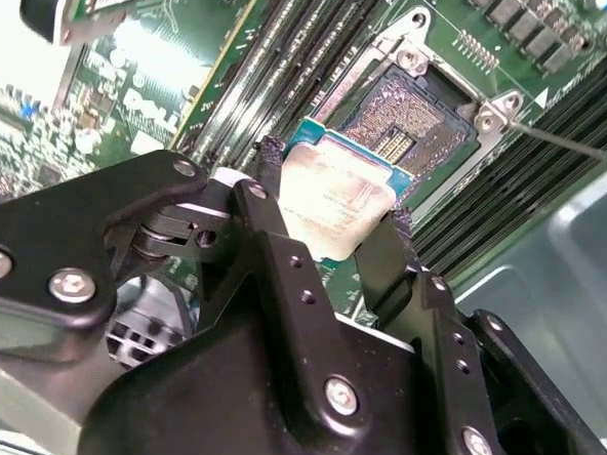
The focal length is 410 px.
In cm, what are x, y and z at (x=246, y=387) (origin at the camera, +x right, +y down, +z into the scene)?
(-0.9, 2.5, 6.3)

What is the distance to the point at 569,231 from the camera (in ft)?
0.657

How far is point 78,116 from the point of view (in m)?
0.186

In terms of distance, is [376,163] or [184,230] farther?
[376,163]

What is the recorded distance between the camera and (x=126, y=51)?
0.170 metres

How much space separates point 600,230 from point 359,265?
0.122 m

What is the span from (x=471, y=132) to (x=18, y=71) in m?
0.197

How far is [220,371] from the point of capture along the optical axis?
2.50 inches

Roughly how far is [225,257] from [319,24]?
0.348 ft

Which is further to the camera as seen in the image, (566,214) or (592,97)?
(566,214)

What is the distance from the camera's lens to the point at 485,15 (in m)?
0.158

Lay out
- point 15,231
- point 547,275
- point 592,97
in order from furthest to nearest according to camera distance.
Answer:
point 547,275 > point 592,97 > point 15,231

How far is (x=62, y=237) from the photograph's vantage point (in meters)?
0.067

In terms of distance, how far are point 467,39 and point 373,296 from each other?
111 mm

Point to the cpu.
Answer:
(333, 196)

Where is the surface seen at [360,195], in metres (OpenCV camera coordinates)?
(0.020, -0.011, 0.145)

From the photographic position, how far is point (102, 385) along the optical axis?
0.197ft

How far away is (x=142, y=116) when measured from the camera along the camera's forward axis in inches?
7.32
